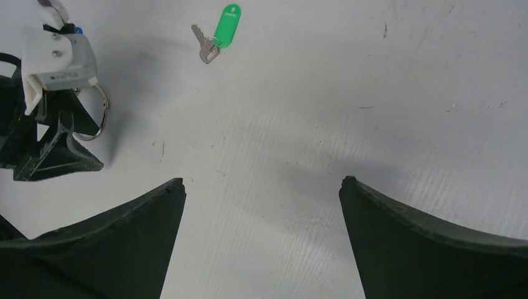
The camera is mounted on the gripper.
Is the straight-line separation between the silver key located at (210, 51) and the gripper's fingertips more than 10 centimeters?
Yes.
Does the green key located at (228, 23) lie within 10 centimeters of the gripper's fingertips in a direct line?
No.
